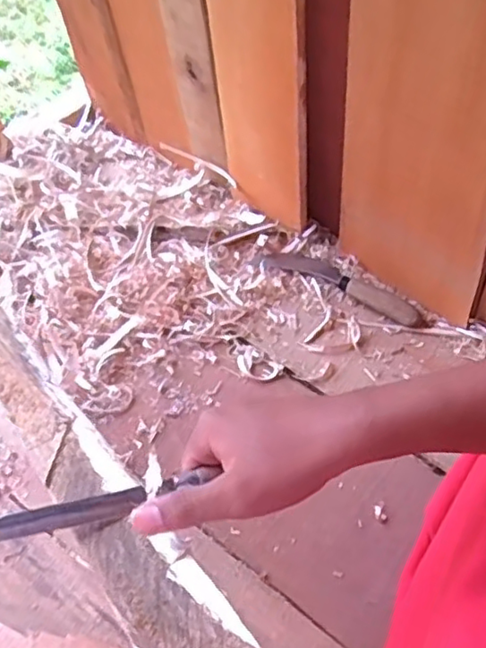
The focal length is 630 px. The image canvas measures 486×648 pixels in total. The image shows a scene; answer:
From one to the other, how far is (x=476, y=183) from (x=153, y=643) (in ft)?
1.389

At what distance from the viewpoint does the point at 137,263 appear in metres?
0.762

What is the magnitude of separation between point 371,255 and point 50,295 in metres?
0.358

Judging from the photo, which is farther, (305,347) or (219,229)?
(219,229)

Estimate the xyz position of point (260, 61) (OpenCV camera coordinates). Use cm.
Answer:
(1.9, -25.2, 61.2)

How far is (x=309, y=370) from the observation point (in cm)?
66.1

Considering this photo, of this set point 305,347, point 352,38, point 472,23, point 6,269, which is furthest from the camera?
point 6,269

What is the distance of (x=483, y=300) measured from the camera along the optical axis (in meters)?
0.625

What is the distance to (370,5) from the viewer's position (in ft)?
1.592

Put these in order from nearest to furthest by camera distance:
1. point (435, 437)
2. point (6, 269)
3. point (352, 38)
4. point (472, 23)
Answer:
point (435, 437)
point (472, 23)
point (352, 38)
point (6, 269)

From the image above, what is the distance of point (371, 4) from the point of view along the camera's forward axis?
0.483 meters

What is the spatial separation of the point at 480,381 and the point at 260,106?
418mm

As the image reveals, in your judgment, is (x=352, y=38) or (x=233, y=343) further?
(x=233, y=343)

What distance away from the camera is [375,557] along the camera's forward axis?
55.5 centimetres

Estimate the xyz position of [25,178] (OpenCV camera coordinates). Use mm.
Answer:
(-262, -177, 813)

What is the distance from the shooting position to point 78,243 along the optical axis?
786 millimetres

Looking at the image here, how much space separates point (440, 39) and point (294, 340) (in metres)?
0.336

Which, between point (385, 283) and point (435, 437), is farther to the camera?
point (385, 283)

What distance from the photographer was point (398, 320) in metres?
0.677

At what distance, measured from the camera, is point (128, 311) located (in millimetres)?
724

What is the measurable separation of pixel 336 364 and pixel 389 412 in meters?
0.303

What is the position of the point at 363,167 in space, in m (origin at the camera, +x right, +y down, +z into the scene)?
(0.115, -0.147, 0.588)

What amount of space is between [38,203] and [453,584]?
0.648 m
